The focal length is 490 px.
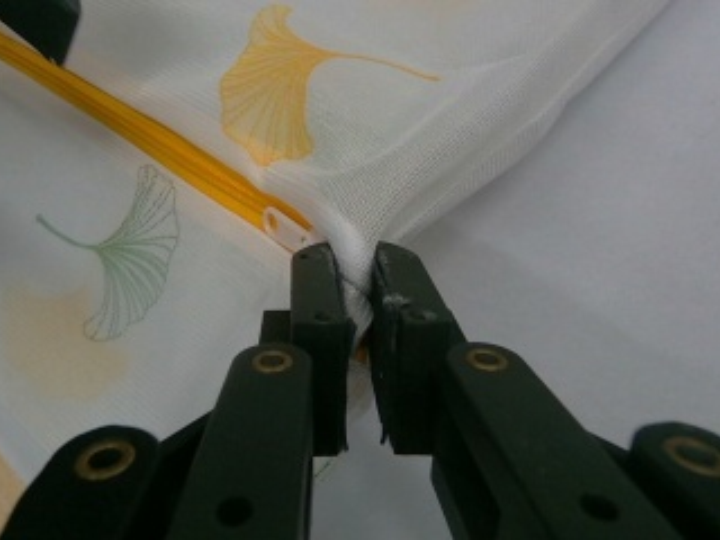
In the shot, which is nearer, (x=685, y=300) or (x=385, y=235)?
(x=385, y=235)

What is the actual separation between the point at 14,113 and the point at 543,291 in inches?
7.96

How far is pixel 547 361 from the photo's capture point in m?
0.132

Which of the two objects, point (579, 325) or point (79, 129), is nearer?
point (579, 325)

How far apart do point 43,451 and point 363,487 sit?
0.097 meters

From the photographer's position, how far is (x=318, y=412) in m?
0.077

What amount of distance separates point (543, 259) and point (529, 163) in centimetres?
3.1

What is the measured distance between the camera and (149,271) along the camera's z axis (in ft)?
0.502

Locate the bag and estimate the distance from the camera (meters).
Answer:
(475, 102), 0.116 meters

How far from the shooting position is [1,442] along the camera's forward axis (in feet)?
0.467

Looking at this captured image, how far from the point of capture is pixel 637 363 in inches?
5.09

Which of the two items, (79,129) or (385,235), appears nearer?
(385,235)

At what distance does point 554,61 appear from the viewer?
0.434 ft

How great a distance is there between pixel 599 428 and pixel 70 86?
0.207 metres

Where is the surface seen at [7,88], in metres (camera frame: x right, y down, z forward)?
(-0.141, -0.073, 0.184)

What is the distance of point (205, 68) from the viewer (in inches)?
6.42

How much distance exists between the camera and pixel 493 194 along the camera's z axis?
14.9 cm

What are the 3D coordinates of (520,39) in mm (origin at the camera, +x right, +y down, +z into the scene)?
(52, -75, 163)
